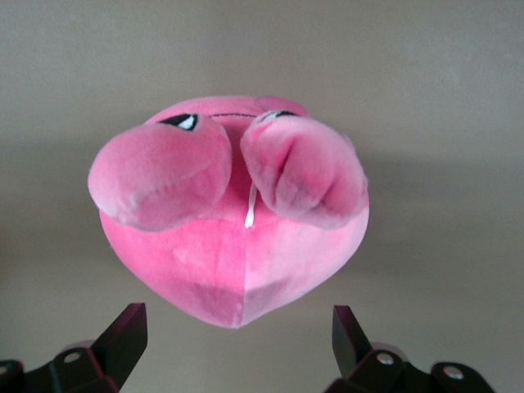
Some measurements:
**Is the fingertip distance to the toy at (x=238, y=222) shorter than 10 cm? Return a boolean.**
true

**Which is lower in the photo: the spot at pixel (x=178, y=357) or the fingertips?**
the spot at pixel (x=178, y=357)

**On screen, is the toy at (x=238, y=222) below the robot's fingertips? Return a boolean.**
false

